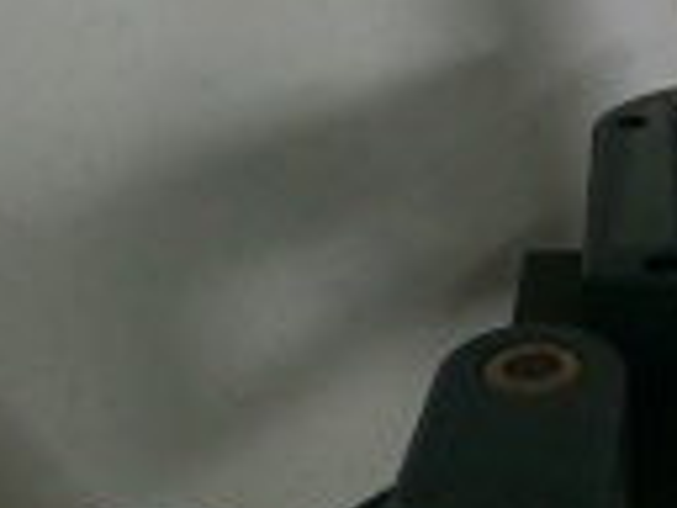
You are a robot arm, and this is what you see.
> how far away is the surface at (282, 309) from the camera in this shot
A: 3.3 in
B: 4.7 in
B
> how far away is the surface at (626, 44) from the camera in this shot
A: 2.6 in
B: 8.3 in
C: 4.7 in
C
> how far away is the surface at (568, 119) from the camera in this shot
A: 4.7 in
B: 2.6 in
A
> how far away is the surface at (134, 230) from the camera in this shot
A: 9.4 in
B: 6.6 in
C: 4.6 in
C
